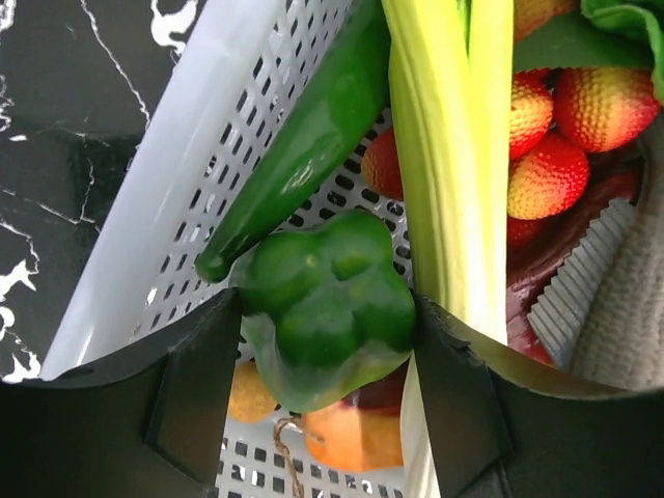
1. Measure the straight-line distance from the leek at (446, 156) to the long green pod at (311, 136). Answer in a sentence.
A string stretched from the leek at (446, 156) to the long green pod at (311, 136) would measure 4.2 cm.
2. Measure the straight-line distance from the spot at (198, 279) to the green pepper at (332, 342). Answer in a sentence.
A string stretched from the spot at (198, 279) to the green pepper at (332, 342) would measure 6.6 cm.
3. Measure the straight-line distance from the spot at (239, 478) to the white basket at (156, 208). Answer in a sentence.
A string stretched from the spot at (239, 478) to the white basket at (156, 208) would measure 13.6 cm.
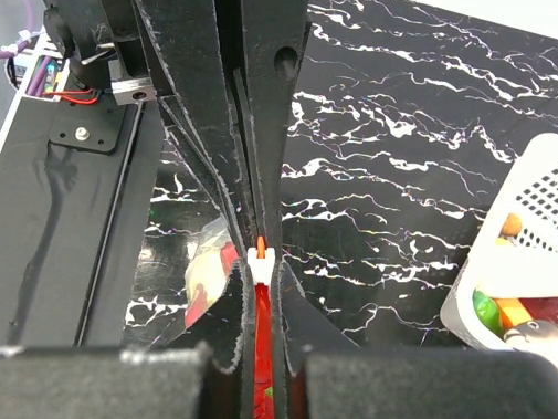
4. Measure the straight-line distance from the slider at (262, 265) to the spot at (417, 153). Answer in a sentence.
A string stretched from the slider at (262, 265) to the spot at (417, 153) would measure 47.0 cm.
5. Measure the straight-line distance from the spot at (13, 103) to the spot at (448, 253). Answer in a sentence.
A string stretched from the spot at (13, 103) to the spot at (448, 253) would measure 52.4 cm.
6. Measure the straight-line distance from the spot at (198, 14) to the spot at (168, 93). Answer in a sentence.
A string stretched from the spot at (198, 14) to the spot at (168, 93) would measure 5.3 cm.
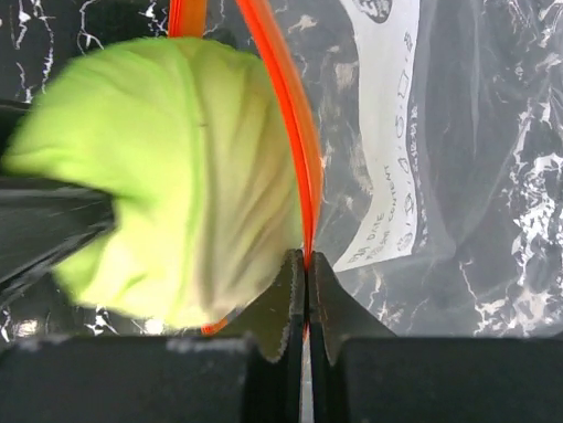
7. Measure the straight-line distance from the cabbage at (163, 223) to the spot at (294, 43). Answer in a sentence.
A string stretched from the cabbage at (163, 223) to the spot at (294, 43) would measure 24.1 cm.
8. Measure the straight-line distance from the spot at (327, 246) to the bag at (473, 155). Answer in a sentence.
A string stretched from the spot at (327, 246) to the bag at (473, 155) would measure 13.4 cm.
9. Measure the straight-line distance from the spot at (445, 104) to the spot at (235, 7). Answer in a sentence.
A string stretched from the spot at (445, 104) to the spot at (235, 7) would measure 17.5 cm.
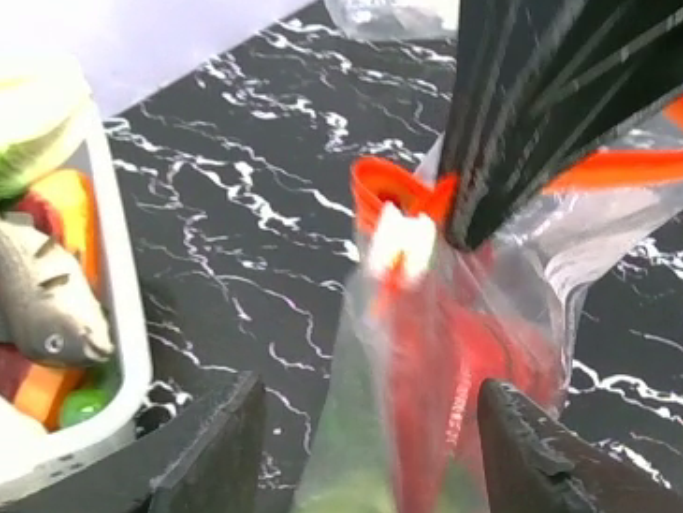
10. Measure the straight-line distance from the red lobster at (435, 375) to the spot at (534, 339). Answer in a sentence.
A string stretched from the red lobster at (435, 375) to the spot at (534, 339) would measure 3.6 cm.
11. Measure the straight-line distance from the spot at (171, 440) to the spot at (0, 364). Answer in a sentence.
A string stretched from the spot at (171, 440) to the spot at (0, 364) would measure 40.6 cm.
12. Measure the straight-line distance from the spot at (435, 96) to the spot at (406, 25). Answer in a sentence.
A string stretched from the spot at (435, 96) to the spot at (406, 25) would measure 12.5 cm.
